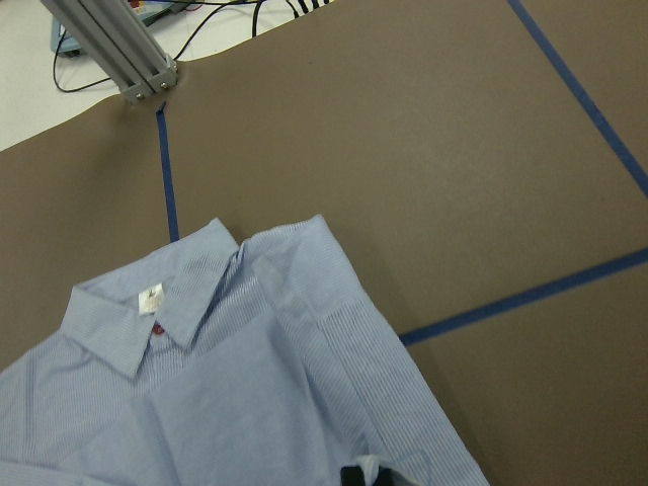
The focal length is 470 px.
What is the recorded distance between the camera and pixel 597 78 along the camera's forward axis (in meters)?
0.41

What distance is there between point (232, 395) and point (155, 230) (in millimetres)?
198

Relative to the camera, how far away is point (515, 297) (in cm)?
35.2

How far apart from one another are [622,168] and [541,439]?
221mm

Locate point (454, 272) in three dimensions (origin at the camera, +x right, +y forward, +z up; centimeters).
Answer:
(10.2, 37.2, -2.5)

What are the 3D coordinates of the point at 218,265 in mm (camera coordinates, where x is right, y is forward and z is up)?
(-99, 433, -22)

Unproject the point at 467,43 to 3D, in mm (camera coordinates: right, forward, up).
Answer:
(142, 468, 199)

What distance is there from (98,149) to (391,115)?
34.7 cm

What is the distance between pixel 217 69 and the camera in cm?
55.2

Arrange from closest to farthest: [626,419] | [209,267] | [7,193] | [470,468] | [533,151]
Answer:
[470,468]
[626,419]
[533,151]
[209,267]
[7,193]

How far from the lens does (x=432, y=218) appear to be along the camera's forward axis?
0.40m

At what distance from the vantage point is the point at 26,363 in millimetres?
450

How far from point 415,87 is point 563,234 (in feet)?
0.66

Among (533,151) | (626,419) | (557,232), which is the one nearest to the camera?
(626,419)

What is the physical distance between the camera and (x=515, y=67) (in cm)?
44.1

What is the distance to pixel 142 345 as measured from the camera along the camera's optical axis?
16.60 inches

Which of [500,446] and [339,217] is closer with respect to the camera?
[500,446]

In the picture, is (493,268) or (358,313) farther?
(493,268)

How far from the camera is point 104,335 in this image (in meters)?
0.44

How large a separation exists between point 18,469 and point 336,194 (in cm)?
36.7

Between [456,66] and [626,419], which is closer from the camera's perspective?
[626,419]

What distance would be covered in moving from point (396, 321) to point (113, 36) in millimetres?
406

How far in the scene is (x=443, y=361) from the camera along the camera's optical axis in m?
0.34
